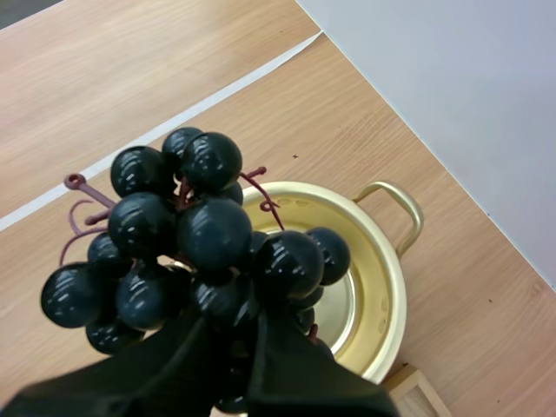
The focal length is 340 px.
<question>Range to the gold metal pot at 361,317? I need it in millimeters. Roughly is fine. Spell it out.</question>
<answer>two hundred thirty-six millimetres</answer>
